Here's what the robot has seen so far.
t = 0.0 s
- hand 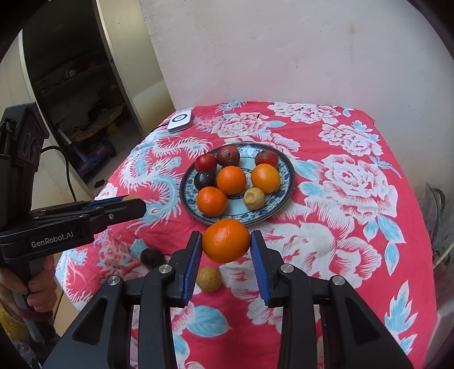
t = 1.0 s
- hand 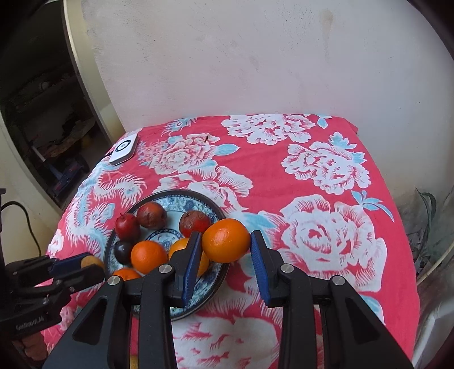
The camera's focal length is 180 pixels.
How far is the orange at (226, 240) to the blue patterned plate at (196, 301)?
Approx. 6.3 cm
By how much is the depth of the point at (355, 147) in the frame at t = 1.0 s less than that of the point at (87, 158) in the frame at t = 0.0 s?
125.5 cm
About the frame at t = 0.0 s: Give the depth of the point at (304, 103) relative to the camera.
Approx. 37.4 cm
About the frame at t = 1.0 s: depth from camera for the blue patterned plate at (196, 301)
Approx. 11.9 cm
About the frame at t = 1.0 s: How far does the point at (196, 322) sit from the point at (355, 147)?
Approx. 32.0 cm
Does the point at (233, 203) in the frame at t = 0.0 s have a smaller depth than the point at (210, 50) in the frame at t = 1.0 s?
Yes
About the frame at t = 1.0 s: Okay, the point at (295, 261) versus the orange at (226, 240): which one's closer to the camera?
The orange at (226, 240)
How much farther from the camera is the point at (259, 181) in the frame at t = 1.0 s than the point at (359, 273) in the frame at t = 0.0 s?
9.4 cm
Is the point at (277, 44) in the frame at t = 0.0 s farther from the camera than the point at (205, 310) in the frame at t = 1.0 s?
Yes
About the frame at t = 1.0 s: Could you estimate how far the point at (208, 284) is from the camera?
Approx. 13.0 cm
